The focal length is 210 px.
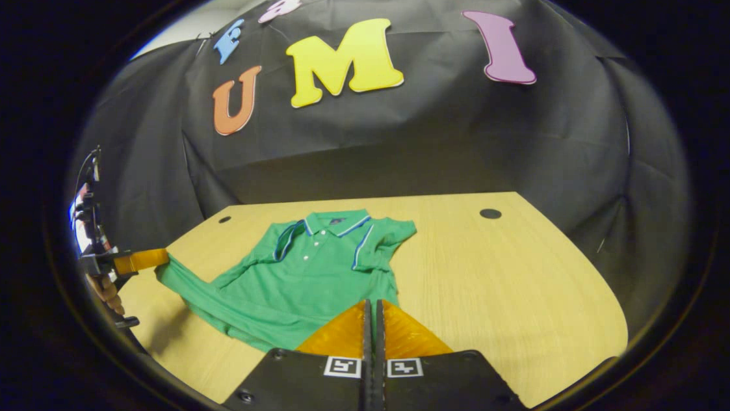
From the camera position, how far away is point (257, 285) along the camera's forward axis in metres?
0.31

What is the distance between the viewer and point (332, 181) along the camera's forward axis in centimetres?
63.6

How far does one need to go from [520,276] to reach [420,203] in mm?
359

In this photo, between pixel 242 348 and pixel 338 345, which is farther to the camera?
pixel 242 348

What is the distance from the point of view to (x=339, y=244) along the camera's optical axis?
0.41 meters

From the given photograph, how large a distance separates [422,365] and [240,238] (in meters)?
0.58

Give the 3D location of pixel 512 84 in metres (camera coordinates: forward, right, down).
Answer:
(0.336, 0.363, -0.354)

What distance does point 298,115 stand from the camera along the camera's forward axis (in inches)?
22.33

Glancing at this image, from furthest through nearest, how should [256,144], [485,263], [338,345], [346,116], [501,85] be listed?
[256,144] → [346,116] → [501,85] → [485,263] → [338,345]

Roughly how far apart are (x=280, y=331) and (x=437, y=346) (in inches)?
9.23

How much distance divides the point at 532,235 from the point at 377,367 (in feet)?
1.38

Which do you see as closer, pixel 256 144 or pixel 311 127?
pixel 311 127

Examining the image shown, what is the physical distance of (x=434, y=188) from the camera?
57.5 cm

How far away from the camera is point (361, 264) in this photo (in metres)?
0.32

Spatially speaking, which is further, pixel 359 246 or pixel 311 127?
pixel 311 127

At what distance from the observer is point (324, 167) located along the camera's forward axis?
612 mm

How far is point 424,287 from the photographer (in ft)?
0.90

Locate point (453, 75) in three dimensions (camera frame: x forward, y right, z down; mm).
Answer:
(386, 211, -369)

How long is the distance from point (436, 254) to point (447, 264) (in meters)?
0.03

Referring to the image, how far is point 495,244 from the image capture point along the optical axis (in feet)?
1.07

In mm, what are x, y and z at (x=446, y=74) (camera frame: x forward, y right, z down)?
(392, 196, -374)

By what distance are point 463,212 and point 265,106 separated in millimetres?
728

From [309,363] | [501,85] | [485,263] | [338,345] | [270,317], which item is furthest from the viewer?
[501,85]
